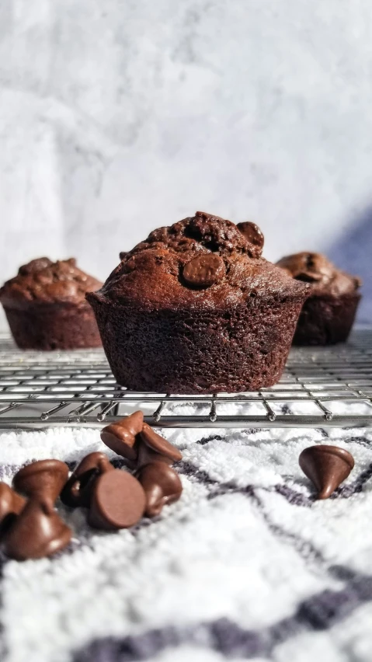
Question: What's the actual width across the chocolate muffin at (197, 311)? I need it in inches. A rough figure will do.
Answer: I'd estimate 3 inches.

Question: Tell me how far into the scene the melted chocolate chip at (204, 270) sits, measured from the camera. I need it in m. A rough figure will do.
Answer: I'd estimate 0.27 meters.

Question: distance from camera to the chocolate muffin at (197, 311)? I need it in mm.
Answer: Roughly 266 millimeters from the viewpoint.

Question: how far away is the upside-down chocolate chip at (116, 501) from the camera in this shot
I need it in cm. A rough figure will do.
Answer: Around 19 centimeters.

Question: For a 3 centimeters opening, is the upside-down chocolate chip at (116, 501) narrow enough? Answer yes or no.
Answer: Yes.

